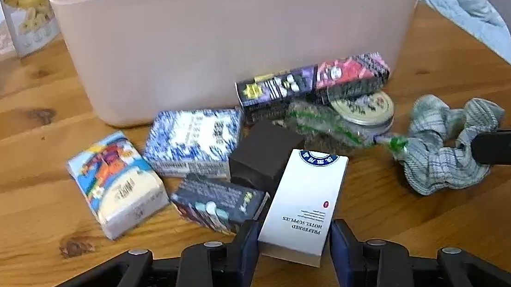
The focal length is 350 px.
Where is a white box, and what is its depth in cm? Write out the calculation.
Position in the image: (294, 231)
Edge pixels: (274, 197), (333, 213)
Span in pixels = √((333 − 274)² + (213 − 197)²) = 61 px
Real span ≈ 2.7 cm
Distance from the camera = focal length × real span / span in pixels = 350 × 2.7 / 61 = 15.5 cm
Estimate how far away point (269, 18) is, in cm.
21.3
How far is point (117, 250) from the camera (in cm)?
18.1
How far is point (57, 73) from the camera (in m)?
0.31
